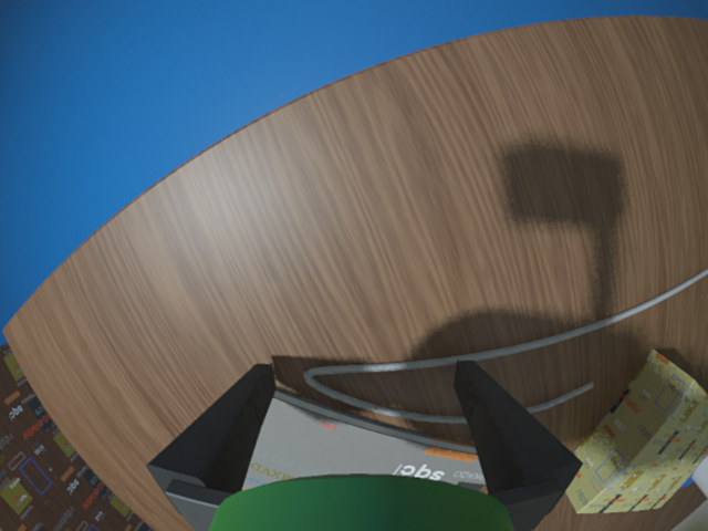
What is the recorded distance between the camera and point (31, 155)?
74.4 centimetres

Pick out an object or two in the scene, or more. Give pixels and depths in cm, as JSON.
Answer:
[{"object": "book", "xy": [351, 447], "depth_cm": 15.0}, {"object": "box", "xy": [642, 443], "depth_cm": 11.3}]

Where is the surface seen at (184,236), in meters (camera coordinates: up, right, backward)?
(0.014, -0.080, -0.134)

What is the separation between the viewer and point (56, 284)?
0.479 ft

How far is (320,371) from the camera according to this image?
0.144 meters

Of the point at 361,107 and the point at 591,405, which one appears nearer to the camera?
the point at 361,107

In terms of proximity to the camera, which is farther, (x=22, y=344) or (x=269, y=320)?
(x=22, y=344)

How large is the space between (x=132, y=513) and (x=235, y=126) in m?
0.922

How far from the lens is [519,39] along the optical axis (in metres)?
0.105

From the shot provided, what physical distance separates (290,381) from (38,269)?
1497mm

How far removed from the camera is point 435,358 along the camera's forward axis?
0.144 meters

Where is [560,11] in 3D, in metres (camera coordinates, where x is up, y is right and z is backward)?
(0.763, 0.620, -0.583)

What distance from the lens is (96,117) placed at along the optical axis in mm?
715

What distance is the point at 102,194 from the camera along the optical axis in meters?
0.779

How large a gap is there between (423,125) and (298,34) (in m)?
0.782

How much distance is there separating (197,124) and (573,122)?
86.6cm

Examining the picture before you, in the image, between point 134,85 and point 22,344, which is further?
point 134,85

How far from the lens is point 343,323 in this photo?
141 mm
